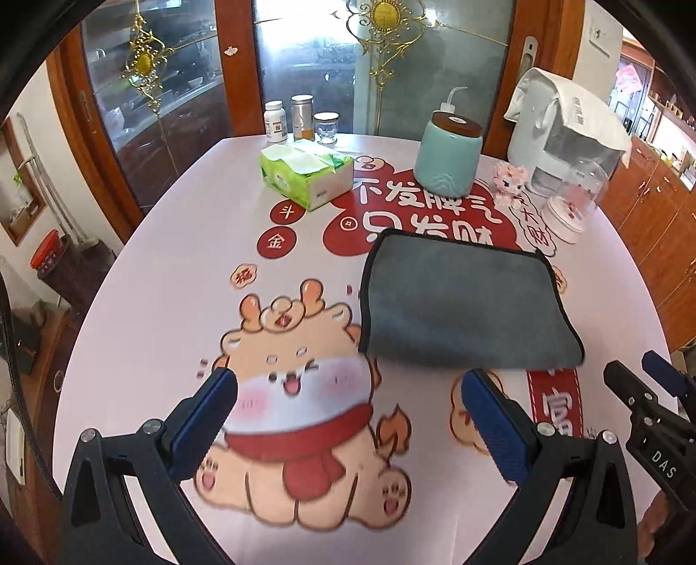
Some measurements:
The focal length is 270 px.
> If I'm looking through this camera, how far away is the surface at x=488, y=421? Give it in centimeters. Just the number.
8.3
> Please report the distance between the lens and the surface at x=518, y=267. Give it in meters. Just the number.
0.335
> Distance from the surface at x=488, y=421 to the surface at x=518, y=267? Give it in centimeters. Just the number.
33.4
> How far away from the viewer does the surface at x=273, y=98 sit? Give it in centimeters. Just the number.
53.8
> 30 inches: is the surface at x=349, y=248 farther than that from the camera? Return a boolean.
false
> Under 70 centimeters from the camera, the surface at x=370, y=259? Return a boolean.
true
